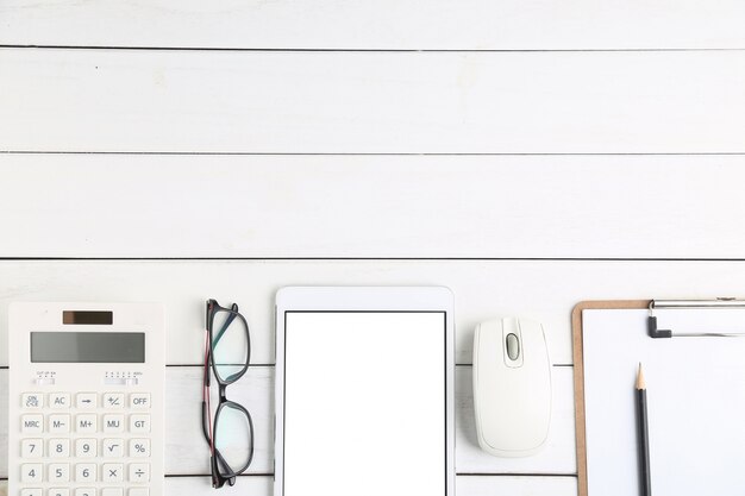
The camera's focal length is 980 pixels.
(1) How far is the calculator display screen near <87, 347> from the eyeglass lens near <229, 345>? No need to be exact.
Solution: 105mm
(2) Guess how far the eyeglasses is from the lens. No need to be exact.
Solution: 756mm
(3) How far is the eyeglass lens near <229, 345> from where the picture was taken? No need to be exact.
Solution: 758mm
